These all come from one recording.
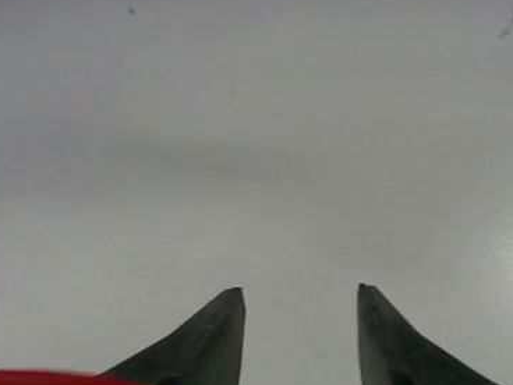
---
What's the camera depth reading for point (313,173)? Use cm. 40.5
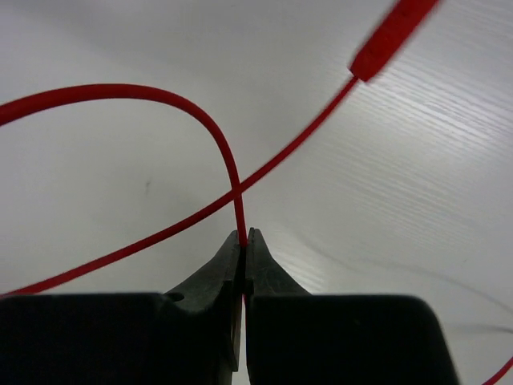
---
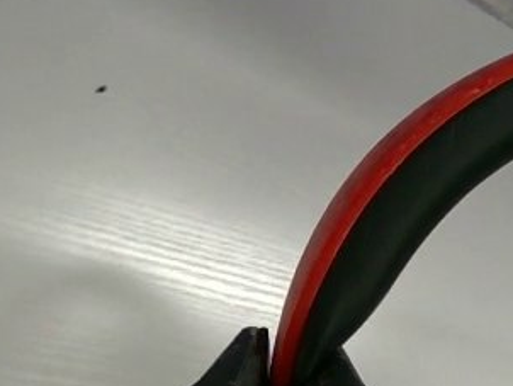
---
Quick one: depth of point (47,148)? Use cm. 32.5
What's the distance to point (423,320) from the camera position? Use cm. 40.3
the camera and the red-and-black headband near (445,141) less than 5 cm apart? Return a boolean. False
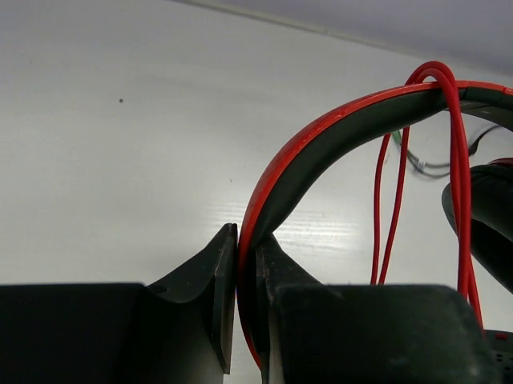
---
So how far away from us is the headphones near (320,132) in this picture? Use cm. 10.9
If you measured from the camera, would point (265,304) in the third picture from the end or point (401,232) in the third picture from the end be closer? point (265,304) in the third picture from the end
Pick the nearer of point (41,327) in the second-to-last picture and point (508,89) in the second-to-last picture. point (508,89) in the second-to-last picture
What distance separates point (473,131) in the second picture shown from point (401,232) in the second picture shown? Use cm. 8.4
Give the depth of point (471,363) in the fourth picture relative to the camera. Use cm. 3.1
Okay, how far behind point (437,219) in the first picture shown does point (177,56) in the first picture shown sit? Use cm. 14.4
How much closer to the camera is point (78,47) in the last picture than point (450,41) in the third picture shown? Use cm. 8.4
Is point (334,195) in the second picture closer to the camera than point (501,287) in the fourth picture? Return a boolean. True
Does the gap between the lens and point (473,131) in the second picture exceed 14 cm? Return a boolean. True
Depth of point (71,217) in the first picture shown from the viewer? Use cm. 48.6
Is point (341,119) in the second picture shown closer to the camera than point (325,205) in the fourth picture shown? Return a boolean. True
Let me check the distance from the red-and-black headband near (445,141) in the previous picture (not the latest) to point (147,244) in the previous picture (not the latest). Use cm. 24.4
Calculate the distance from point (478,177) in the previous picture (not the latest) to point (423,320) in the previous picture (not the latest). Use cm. 30.7
